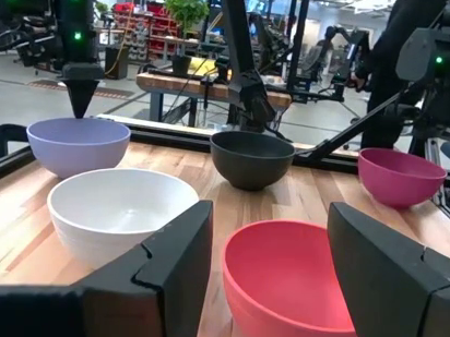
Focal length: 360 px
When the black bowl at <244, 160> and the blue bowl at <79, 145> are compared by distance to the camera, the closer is the blue bowl.
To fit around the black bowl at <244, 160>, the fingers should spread 5.0 inches.
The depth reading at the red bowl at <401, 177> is 22.8 inches.
